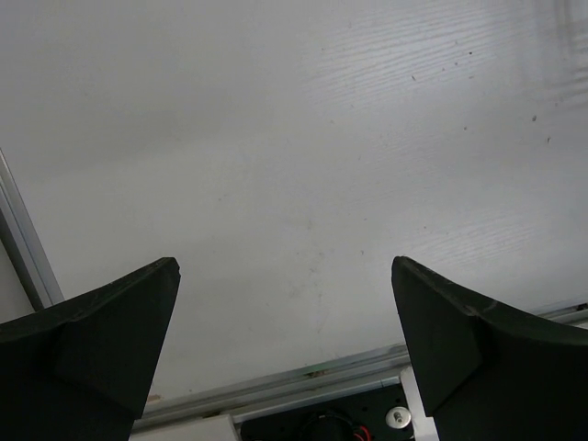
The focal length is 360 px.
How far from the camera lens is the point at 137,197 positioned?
1.211ft

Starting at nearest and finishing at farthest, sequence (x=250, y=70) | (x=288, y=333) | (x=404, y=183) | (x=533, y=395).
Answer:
(x=533, y=395)
(x=250, y=70)
(x=404, y=183)
(x=288, y=333)

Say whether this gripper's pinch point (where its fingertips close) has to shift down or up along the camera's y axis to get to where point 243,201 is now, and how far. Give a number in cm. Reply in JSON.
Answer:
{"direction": "up", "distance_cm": 4.1}

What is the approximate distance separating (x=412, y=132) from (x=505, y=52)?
0.12m

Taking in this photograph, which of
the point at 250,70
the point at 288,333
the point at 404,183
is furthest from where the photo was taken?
the point at 288,333

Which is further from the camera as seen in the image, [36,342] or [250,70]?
[250,70]

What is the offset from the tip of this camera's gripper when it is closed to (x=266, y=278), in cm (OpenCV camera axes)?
(-2.6, 4.1, 24.0)

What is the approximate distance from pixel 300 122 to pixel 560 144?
0.27 metres

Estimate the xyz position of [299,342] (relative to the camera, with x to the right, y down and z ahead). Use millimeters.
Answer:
(4, 131, 405)

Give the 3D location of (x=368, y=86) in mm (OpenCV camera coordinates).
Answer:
(71, -136, 351)

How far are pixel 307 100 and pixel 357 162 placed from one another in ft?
0.26

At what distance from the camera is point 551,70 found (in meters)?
0.35

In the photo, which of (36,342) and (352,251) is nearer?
(36,342)

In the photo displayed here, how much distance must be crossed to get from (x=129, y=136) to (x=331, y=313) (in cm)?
28.1

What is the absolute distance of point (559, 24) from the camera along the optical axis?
0.34 meters

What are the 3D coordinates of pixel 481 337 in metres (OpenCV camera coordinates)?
(0.041, 0.025, 0.078)

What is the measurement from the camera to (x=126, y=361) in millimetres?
107

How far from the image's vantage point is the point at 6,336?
0.07 m

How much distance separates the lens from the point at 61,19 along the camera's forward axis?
0.33 meters

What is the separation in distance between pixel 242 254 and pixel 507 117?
30.6 cm

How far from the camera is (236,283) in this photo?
389 millimetres

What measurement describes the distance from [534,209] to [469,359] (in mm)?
366

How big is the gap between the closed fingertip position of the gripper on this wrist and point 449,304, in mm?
72

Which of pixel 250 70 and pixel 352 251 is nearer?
pixel 250 70

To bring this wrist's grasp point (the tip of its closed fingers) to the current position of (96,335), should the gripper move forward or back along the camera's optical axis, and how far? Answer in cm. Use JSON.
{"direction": "back", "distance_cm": 5.8}

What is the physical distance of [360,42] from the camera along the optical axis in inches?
13.49

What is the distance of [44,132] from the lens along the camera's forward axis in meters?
0.35
